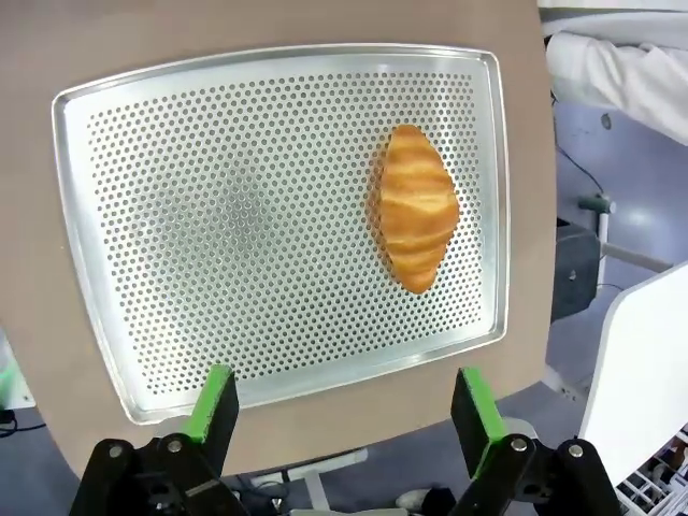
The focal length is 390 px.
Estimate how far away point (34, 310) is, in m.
0.277
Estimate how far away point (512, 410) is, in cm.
172.8
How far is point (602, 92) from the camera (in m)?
0.386
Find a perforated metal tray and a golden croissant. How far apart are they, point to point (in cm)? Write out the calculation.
Perforated metal tray: at (216, 215), depth ≈ 30.5 cm
Golden croissant: at (414, 208), depth ≈ 30.0 cm
Offset across the image ≈ 15.9 cm
Depth offset = 30.5 − 30.0 = 0.5 cm
Distance = √(offset across the image² + depth offset²) = √(15.9² + 0.5²) = 15.9 cm
